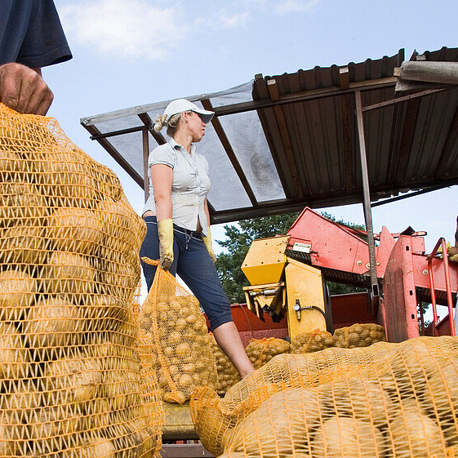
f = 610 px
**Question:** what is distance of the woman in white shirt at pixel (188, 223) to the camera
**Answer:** The woman in white shirt at pixel (188, 223) is at a depth of 3.4 m.

